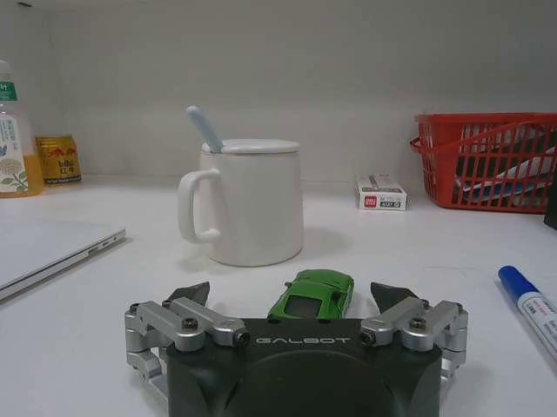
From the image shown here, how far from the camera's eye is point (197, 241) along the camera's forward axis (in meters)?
0.254

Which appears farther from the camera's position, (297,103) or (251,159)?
(297,103)

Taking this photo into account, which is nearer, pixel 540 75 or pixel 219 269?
pixel 219 269

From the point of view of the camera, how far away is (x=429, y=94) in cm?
53.9

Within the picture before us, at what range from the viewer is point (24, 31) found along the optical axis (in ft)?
2.077

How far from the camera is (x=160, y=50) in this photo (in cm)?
63.5

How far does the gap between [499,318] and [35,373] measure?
252 mm

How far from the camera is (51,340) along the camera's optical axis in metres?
0.186

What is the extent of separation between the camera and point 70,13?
66.0cm

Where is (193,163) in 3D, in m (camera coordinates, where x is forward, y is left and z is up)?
(0.679, 0.163, 0.096)

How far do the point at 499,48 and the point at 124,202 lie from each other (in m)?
0.594

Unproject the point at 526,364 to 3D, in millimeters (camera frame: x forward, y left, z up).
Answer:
(163, -121, -74)

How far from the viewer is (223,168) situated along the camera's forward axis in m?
0.253

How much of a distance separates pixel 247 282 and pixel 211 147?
104 mm

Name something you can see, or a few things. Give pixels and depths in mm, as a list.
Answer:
- small box [380,191]: 426 mm
- blue-capped pen [533,306]: 189 mm
- silver laptop [51,251]: 278 mm
- red basket [492,162]: 389 mm
- white mug [248,201]: 256 mm
- car [310,295]: 191 mm

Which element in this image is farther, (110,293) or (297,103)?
(297,103)

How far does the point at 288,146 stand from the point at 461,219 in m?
0.243

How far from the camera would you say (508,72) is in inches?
19.87
